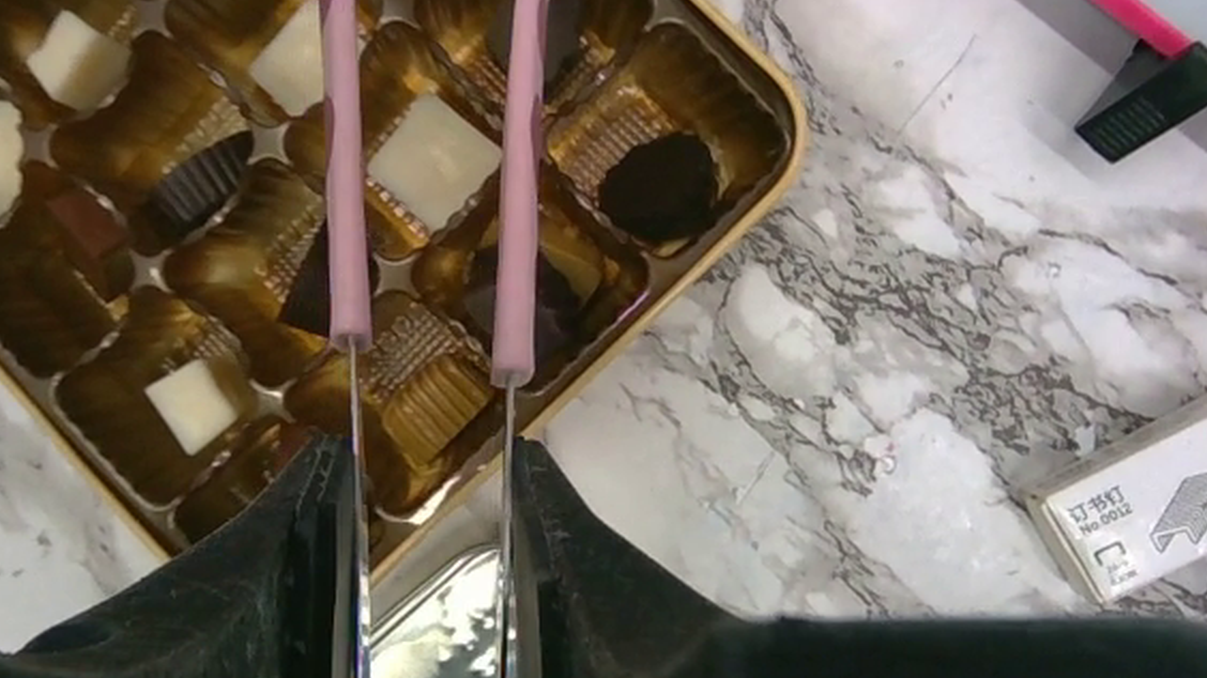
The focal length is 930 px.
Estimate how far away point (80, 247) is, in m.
0.24
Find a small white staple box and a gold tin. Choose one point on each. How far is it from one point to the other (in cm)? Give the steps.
Small white staple box: pixel (1197, 482), depth: about 22.7 cm
Gold tin: pixel (666, 75), depth: about 22.3 cm
Offset in the image plane: about 16.5 cm
Depth offset = 22.7 - 22.3 = 0.4 cm
Total distance = sqrt(offset in the image plane^2 + depth offset^2) = sqrt(16.5^2 + 0.4^2) = 16.5 cm
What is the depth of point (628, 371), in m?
0.26
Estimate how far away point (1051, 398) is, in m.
0.25
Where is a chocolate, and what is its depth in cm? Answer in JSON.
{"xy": [660, 185], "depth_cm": 22.5}
